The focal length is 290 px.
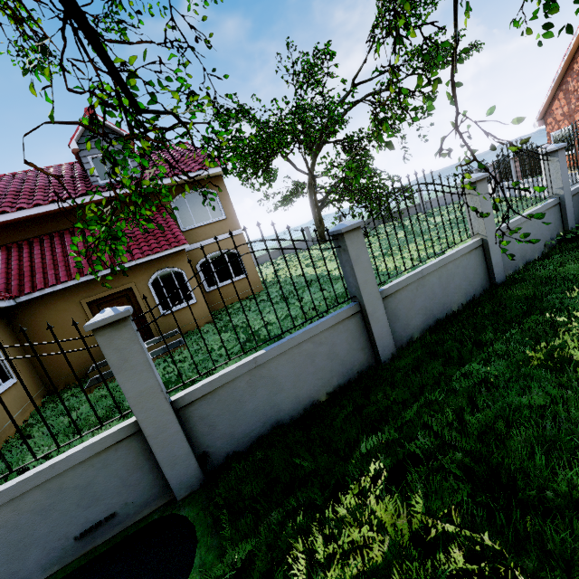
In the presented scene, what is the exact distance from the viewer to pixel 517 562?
6.61ft

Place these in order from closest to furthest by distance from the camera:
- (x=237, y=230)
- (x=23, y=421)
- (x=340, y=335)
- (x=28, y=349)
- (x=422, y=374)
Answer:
(x=422, y=374), (x=340, y=335), (x=23, y=421), (x=28, y=349), (x=237, y=230)

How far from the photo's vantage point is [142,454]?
363 centimetres

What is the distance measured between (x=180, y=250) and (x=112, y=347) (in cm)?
858

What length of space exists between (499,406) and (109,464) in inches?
184

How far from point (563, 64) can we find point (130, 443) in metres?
22.5

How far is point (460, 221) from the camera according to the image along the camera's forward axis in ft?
51.1

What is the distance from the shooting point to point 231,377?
408 cm

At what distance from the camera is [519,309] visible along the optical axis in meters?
5.22

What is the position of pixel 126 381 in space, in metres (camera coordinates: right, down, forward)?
(-1.93, 1.08, 3.42)

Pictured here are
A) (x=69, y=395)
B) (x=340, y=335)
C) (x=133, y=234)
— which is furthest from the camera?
(x=133, y=234)

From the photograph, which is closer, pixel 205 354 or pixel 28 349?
pixel 205 354

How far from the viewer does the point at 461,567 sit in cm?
221

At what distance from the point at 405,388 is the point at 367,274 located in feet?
6.19

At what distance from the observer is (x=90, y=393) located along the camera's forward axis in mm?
8414

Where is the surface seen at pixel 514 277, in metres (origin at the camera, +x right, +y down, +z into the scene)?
(5.23, -0.28, 6.73)

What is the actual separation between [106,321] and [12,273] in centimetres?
962

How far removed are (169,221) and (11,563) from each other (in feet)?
35.4

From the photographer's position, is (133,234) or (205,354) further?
(133,234)

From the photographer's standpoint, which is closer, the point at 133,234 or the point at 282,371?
the point at 282,371

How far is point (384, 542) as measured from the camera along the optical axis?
7.89 ft

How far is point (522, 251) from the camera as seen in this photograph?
23.8 ft

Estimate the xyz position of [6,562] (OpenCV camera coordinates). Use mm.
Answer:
(-3019, 2913, 3092)
